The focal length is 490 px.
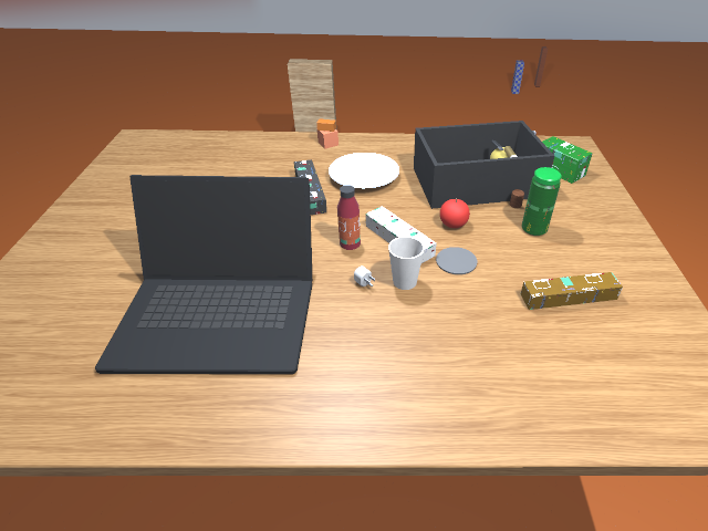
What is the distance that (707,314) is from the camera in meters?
0.90

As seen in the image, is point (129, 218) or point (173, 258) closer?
point (173, 258)

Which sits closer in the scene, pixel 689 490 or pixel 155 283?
pixel 155 283

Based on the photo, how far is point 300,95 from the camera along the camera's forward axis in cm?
254.9

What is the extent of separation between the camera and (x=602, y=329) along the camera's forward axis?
888 mm

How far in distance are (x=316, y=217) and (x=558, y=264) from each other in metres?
0.56

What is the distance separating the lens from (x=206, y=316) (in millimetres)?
940

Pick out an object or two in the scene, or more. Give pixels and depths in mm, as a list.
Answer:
- box (570, 290): 918 mm
- laptop (217, 277): 1016 mm
- plate (364, 169): 1349 mm
- block (328, 138): 1439 mm

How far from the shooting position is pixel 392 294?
3.221 feet

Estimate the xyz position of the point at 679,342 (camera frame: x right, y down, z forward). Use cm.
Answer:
(59.9, 14.1, 85.5)

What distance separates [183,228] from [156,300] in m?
0.15

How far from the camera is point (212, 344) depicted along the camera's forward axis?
2.918 feet

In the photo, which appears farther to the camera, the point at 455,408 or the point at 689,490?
the point at 689,490

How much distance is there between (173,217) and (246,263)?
6.39 inches

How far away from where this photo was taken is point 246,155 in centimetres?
143.5

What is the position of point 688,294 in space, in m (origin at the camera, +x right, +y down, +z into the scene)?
(0.681, 0.059, 0.945)

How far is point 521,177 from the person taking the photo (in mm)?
1178
